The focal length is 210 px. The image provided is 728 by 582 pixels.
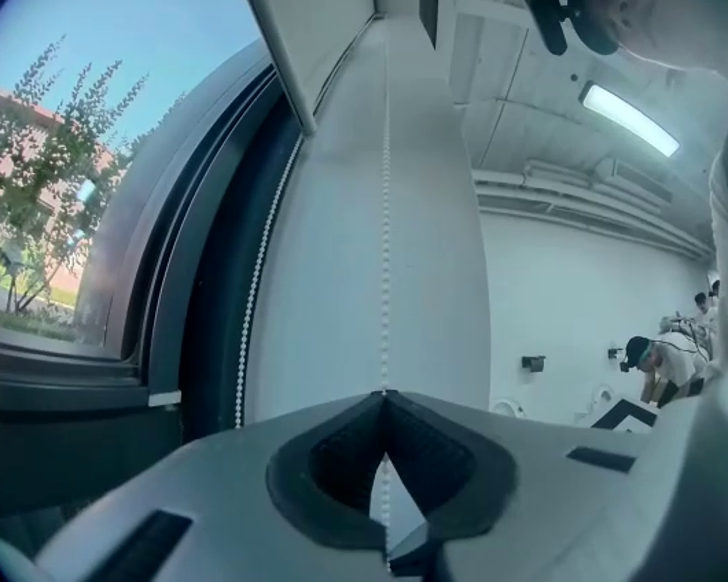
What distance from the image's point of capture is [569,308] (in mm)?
1408

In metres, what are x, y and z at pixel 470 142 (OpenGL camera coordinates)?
(0.898, 1.301, -1.436)

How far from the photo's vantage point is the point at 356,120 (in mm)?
262

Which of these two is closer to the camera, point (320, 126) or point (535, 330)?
point (320, 126)

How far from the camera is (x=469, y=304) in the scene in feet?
0.550

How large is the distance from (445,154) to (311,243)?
19.4 cm

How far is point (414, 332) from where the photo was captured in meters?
0.171

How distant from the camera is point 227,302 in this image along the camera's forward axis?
0.174 meters

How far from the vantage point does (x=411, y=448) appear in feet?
0.260

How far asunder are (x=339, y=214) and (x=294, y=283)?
0.087m

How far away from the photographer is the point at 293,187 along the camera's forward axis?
0.787ft

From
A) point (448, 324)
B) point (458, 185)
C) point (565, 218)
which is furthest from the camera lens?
point (565, 218)

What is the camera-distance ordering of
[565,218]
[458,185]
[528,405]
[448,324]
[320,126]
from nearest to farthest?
[448,324], [458,185], [320,126], [528,405], [565,218]

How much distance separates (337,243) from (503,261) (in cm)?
196.2

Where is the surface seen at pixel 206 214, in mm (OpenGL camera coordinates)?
(-154, 74, -172)

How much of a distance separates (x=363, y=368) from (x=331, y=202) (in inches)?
7.00

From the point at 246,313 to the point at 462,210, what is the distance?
0.238 m

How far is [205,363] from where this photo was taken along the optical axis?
159mm

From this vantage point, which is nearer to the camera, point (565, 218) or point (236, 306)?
point (236, 306)

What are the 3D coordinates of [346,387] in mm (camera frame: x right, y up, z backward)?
(-16, -84, -169)

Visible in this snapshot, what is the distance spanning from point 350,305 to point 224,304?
118mm

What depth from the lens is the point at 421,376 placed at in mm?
161
